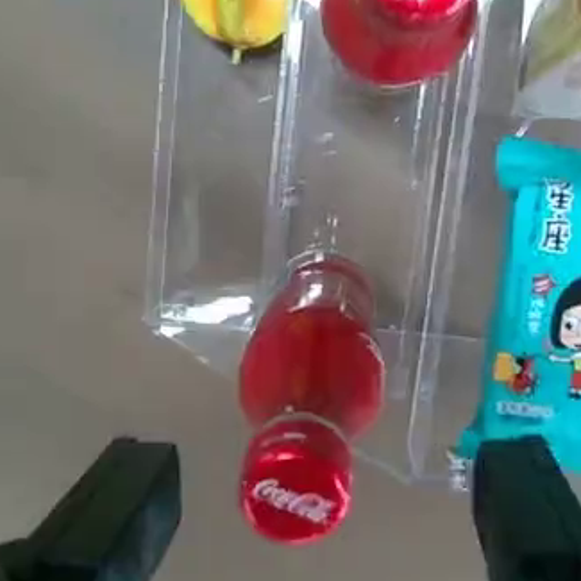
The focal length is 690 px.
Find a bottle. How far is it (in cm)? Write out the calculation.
Location: (311, 374)
Opposite edges: (240, 398), (381, 398)
Span in the image = 381 - 240 = 141 px
Real span: about 4.8 cm
Depth = focal length * real span / span in the image = 690 * 4.8 / 141 = 23.5 cm
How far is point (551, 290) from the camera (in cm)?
24.1
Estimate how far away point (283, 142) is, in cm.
41.3
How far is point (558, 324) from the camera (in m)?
0.24
